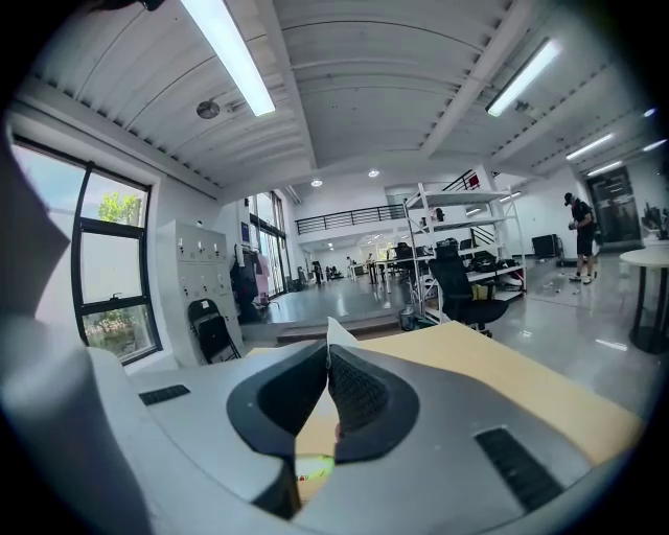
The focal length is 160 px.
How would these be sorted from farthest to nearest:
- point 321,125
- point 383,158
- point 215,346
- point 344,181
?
1. point 344,181
2. point 383,158
3. point 321,125
4. point 215,346

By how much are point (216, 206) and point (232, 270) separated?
1.208 meters

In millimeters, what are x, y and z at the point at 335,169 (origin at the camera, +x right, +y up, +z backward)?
(43, 1496, -2194)

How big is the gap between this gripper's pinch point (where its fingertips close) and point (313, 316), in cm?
257.3

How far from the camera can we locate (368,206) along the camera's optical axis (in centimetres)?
420.2

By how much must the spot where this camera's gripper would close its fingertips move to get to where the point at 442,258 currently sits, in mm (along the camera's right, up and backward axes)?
(1241, 150, -1448)

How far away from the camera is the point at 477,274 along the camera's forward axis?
5.753ft

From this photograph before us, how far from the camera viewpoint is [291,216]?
4291 mm

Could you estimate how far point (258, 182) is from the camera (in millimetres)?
2248

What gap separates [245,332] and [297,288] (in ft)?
7.080

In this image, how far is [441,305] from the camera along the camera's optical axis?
5.580 feet

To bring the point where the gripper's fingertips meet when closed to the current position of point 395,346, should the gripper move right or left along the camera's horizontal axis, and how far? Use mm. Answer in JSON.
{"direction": "right", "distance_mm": 255}

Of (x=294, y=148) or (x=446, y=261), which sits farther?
(x=294, y=148)

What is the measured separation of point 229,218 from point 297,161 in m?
1.750

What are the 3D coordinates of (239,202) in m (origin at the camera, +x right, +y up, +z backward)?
(-2.051, 1.451, -3.079)

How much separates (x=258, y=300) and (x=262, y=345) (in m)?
1.075

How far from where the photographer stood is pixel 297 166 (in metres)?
2.149

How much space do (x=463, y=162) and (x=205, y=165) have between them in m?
4.295

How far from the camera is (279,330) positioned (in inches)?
92.34

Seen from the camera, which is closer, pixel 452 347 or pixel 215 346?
pixel 452 347

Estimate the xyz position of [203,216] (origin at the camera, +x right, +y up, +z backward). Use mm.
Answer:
(-2074, 815, -2066)

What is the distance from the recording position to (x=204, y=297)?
58.95 inches

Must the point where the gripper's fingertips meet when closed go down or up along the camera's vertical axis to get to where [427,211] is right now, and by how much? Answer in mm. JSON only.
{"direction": "up", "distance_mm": 750}

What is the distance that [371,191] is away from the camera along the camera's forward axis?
13.563 ft

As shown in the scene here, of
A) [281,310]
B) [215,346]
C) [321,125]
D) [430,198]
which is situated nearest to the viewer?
[215,346]

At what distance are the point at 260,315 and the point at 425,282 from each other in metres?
2.937
